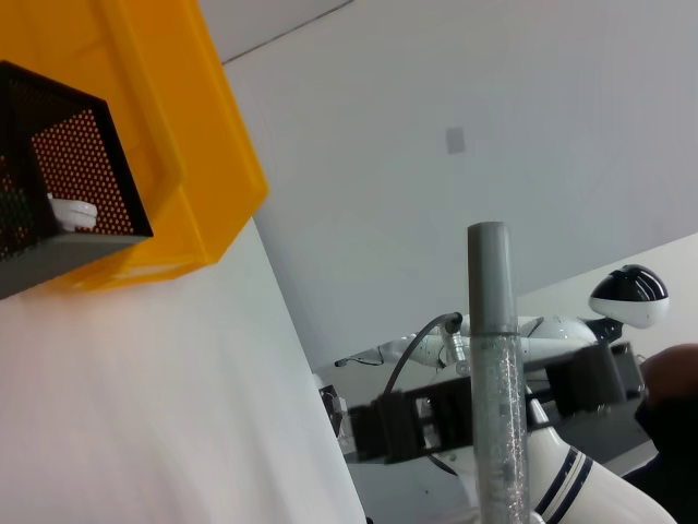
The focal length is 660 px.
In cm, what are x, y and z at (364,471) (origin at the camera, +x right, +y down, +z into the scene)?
(7.2, 63.0, 203.5)

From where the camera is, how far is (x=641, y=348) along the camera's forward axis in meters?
2.23

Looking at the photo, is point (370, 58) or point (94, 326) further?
point (370, 58)

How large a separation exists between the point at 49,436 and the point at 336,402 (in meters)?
1.88

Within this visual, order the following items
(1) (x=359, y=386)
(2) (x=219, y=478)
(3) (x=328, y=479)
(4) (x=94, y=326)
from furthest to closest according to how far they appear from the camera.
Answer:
(1) (x=359, y=386), (3) (x=328, y=479), (2) (x=219, y=478), (4) (x=94, y=326)

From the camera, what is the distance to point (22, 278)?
305 mm

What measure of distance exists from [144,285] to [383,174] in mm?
378

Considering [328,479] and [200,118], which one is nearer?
[200,118]

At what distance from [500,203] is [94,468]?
0.56m

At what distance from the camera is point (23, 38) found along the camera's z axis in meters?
0.38

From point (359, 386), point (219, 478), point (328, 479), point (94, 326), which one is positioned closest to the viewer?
point (94, 326)

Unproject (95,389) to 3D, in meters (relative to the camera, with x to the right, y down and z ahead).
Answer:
(-0.152, 0.077, 0.416)

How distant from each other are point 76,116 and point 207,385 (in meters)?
0.28

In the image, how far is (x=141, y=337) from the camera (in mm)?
484

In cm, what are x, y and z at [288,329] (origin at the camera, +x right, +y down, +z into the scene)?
(-6.2, 7.6, 78.3)

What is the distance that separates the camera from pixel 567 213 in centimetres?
78.0

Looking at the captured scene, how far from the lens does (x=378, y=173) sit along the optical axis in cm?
81.0

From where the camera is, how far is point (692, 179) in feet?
2.47

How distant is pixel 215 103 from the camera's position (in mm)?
485

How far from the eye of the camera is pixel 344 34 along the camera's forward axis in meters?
0.80

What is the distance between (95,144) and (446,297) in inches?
22.04

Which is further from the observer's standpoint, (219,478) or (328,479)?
(328,479)

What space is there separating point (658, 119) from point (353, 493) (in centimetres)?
55.3
